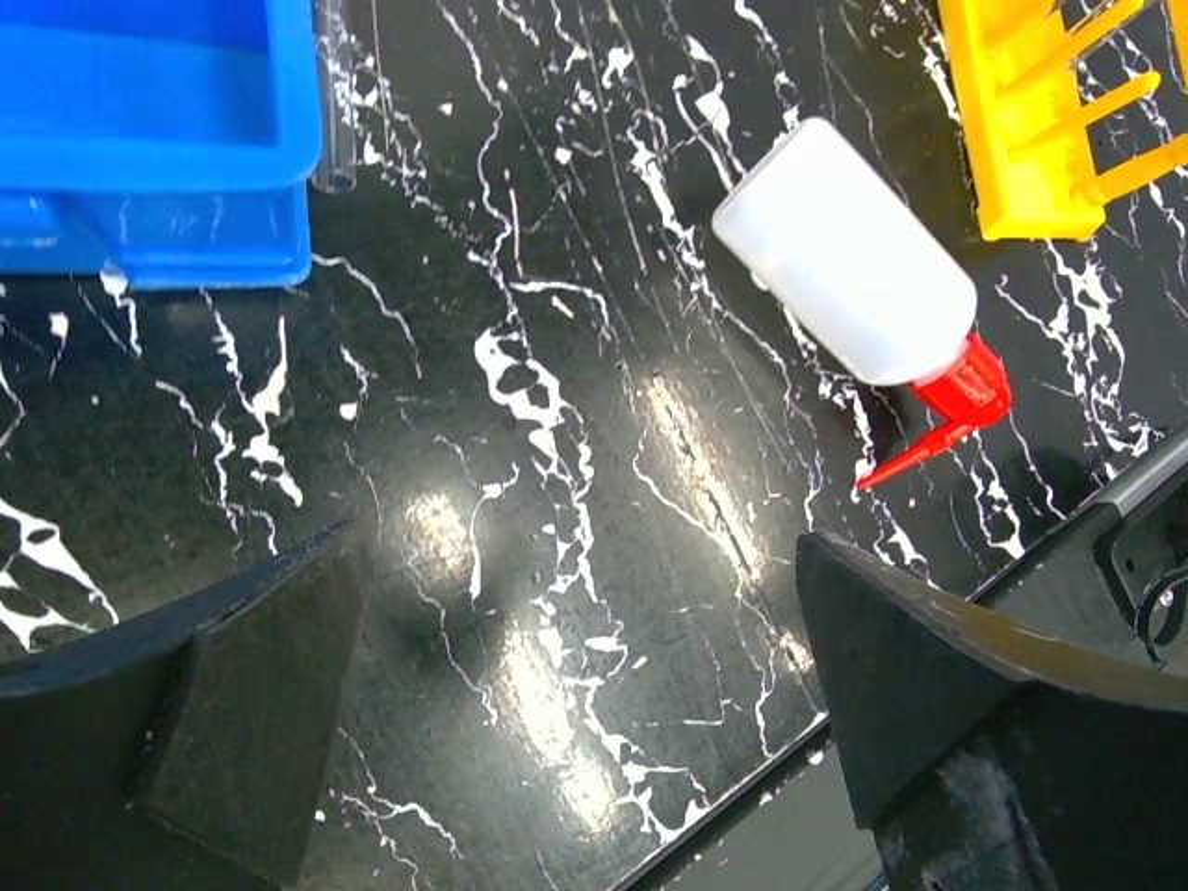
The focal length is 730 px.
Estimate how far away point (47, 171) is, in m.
0.157
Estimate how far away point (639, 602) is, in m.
0.280
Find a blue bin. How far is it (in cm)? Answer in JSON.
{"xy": [162, 125], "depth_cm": 24.1}
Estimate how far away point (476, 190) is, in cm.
28.0
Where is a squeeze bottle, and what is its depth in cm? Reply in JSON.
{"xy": [819, 227], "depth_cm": 27.3}
